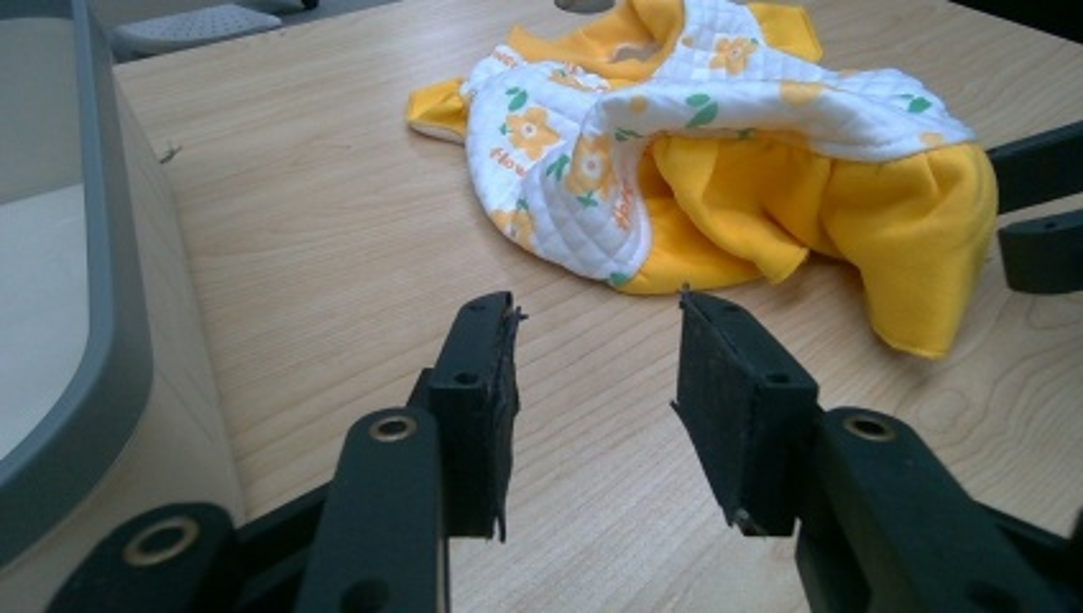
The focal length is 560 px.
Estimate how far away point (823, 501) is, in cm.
6.8
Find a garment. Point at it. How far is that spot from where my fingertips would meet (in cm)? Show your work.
Where the fingertips would meet: at (589, 343), depth ≈ 11.4 cm
Garment: at (685, 159), depth ≈ 21.5 cm
Forward = object depth − fingertip depth = 21.5 − 11.4 = 10.1 cm
Right of the fingertips ≈ 4.6 cm
Down from the fingertips ≈ -6.5 cm
Total distance = √(forward² + right² + down²) = √(10.1² + 4.6² + (-6.5)²) = 12.9 cm
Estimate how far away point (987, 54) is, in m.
0.380
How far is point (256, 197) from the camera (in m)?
0.282
